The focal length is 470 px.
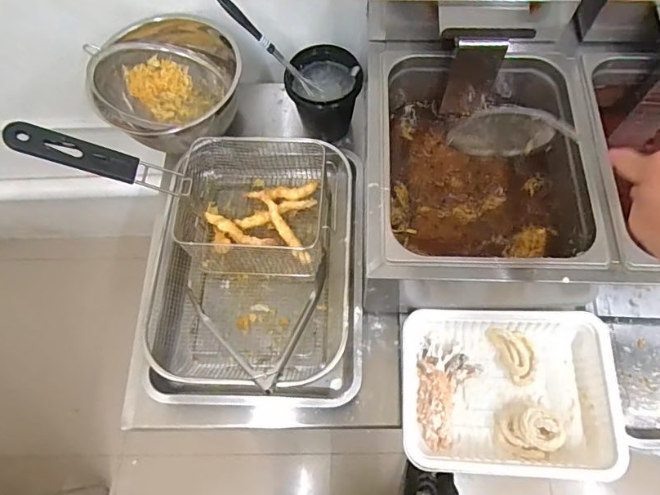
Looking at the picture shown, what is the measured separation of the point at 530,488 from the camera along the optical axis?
1337mm

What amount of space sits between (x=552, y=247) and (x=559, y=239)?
1.4 cm

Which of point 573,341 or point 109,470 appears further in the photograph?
point 109,470

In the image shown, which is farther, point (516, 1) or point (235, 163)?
point (235, 163)

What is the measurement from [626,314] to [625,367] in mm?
74

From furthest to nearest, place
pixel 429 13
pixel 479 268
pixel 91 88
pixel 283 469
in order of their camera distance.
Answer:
pixel 283 469
pixel 91 88
pixel 429 13
pixel 479 268

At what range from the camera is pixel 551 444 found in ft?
1.922

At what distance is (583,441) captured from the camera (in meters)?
0.601

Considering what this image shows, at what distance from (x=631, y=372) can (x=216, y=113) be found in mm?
706

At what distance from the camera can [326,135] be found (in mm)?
796

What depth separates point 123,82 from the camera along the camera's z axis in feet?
2.459

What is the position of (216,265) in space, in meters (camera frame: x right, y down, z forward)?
(-0.173, 0.026, 0.734)

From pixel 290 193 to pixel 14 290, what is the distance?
1320 millimetres

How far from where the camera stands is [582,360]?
2.072ft

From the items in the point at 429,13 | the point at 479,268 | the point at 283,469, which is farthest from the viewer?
the point at 283,469

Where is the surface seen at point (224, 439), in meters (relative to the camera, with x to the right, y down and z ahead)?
(-0.304, 0.553, 1.392)

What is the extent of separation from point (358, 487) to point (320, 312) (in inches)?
33.34

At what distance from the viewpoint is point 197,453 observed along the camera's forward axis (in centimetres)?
138.5

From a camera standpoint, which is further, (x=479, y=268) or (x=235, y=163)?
(x=235, y=163)

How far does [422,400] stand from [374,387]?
0.232 feet

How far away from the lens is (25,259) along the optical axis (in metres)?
1.652

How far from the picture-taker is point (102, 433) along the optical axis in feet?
4.581

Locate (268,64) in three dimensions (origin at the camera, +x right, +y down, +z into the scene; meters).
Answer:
(-0.116, -0.346, 0.890)
